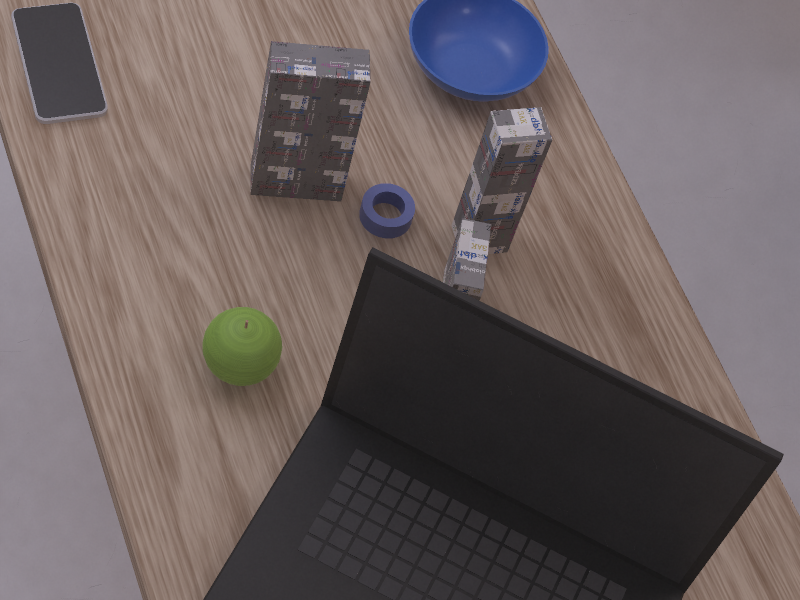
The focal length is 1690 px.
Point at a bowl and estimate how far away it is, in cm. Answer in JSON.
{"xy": [478, 47], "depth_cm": 177.6}
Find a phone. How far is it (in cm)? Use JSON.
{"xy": [59, 63], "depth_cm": 166.3}
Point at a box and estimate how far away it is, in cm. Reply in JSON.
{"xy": [309, 120], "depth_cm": 153.4}
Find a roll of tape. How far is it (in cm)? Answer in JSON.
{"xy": [382, 223], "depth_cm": 161.3}
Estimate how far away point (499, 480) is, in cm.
146.7
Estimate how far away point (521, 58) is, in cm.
176.4
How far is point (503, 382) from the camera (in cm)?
137.3
